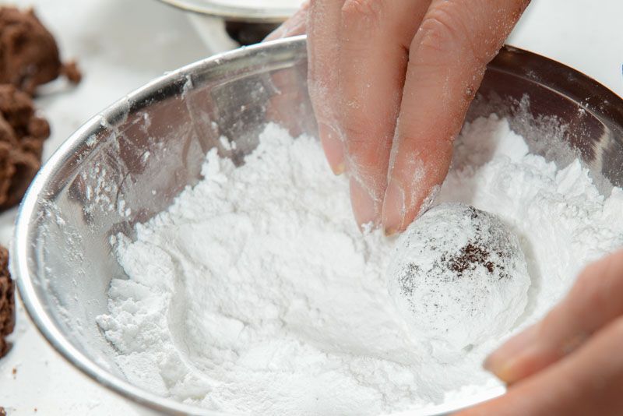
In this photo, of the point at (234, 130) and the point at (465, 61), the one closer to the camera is the point at (465, 61).
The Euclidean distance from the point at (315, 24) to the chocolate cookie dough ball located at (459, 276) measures 8.3 cm.
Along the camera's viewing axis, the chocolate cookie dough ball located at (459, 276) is 25.3 cm out.
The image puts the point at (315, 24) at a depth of 28.6 cm.
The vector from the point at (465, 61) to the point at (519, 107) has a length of 3.5 cm.
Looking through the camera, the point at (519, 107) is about 29.1 cm away.
